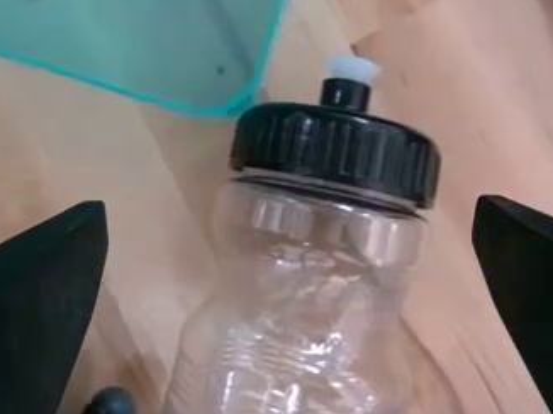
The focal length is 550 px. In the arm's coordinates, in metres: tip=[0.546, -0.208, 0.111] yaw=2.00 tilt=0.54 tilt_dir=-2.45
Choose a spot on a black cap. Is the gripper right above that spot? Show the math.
Black cap: pixel (319, 141)
Where the gripper would land: (316, 229)
Offset right in the picture ≈ 0.001 m
Offset up in the picture ≈ 0.024 m
Picture right, in the arm's axes = (cos(yaw), sin(yaw)) = (cos(2.00), sin(2.00)) = (-0.416, 0.909)
Picture up, in the arm's axes = (-sin(yaw), cos(yaw)) = (-0.909, -0.416)
Move = offset right × picture right + offset up × picture up = 0.001 × (-0.416, 0.909) + 0.024 × (-0.909, -0.416) = (-0.022, -0.009) m
Goal = tip + move = (0.546, -0.208) + (-0.022, -0.009) = (0.524, -0.217) m
Distance to move = √((-0.022)² + (-0.009)²) = 0.024 m
Lined up (within 0.02 m)? 0.024 ≥ 0.02, so no
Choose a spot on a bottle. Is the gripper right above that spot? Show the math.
Bottle: pixel (290, 375)
Where the gripper would land: (316, 229)
Offset right in the picture ≈ -0.008 m
Offset up in the picture ≈ -0.041 m
Picture right, in the arm's axes = (cos(yaw), sin(yaw)) = (cos(2.00), sin(2.00)) = (-0.416, 0.909)
Picture up, in the arm's axes = (-sin(yaw), cos(yaw)) = (-0.909, -0.416)
Move = offset right × picture right + offset up × picture up = -0.008 × (-0.416, 0.909) + (-0.041) × (-0.909, -0.416) = (0.041, 0.010) m
Goal = tip + move = (0.546, -0.208) + (0.041, 0.010) = (0.587, -0.198) m
Distance to move = √(0.041² + 0.010²) = 0.042 m
Lined up (within 0.02 m)? 0.042 ≥ 0.02, so no
